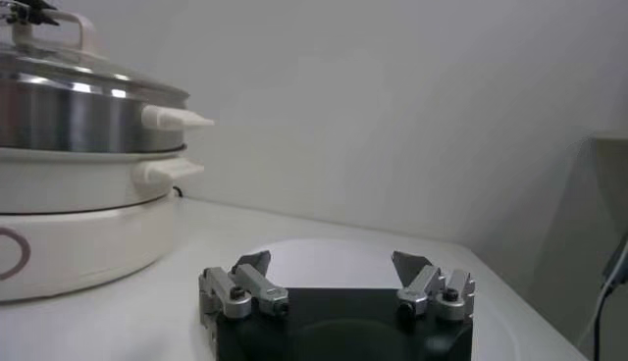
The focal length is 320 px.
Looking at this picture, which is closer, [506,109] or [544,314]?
[506,109]

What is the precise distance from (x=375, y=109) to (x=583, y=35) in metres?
0.414

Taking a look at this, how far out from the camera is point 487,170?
668mm

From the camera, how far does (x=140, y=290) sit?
352mm

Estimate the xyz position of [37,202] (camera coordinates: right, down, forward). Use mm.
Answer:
(-246, 18, 280)

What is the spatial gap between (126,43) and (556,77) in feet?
2.883

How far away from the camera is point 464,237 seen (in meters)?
0.697

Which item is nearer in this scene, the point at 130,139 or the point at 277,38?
the point at 130,139

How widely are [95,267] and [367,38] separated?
58.2 cm

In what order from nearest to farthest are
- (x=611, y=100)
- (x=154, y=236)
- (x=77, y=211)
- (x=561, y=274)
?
1. (x=77, y=211)
2. (x=154, y=236)
3. (x=611, y=100)
4. (x=561, y=274)

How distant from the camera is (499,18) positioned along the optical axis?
61.3cm

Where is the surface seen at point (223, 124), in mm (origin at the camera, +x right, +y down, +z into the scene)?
(-201, -123, 685)

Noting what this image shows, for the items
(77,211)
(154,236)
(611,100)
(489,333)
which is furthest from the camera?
(611,100)

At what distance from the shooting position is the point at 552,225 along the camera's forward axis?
2.234 feet

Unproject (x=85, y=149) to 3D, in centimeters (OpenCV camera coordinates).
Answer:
(-21.0, -2.9, 28.9)

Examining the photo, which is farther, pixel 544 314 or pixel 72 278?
pixel 544 314

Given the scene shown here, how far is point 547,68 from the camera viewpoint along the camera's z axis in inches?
24.59

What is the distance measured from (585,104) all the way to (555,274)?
0.363 meters

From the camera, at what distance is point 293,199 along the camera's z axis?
2.308 ft

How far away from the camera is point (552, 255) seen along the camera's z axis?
69.2 cm

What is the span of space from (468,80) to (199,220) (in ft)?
1.933

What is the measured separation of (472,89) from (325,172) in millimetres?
340

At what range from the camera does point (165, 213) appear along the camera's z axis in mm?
397
